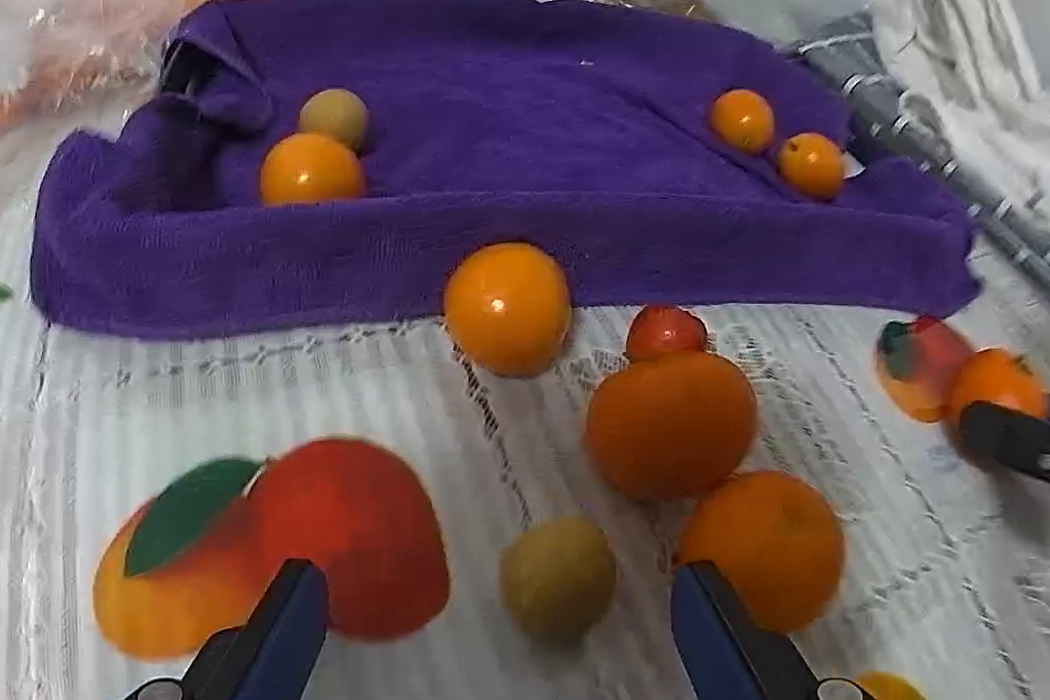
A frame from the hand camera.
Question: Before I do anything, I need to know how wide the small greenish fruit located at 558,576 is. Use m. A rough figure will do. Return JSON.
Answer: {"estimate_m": 0.03}

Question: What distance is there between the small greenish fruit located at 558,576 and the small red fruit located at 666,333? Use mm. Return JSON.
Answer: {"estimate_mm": 77}

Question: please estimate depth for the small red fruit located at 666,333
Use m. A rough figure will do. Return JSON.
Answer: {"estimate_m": 0.17}

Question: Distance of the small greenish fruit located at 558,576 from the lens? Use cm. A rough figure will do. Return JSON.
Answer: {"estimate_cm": 12}

